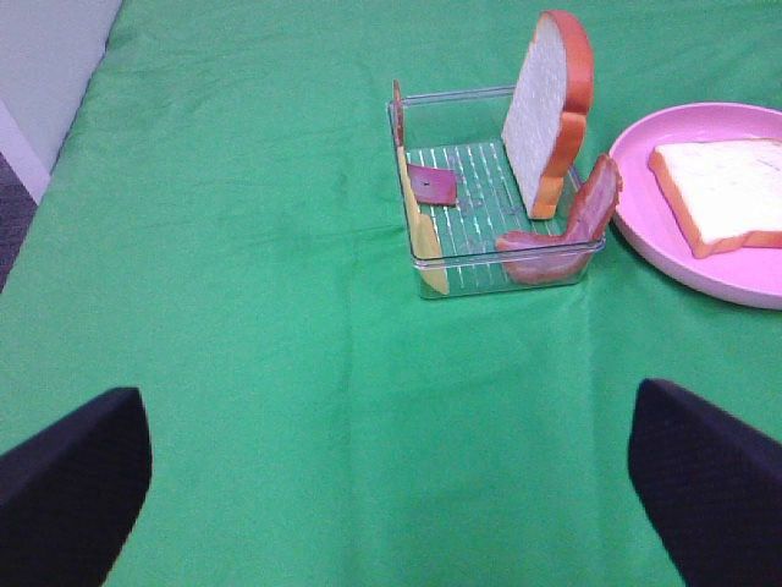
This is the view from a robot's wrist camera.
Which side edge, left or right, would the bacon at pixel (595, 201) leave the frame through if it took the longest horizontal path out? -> Left
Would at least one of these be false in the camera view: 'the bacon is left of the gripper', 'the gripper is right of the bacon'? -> Yes
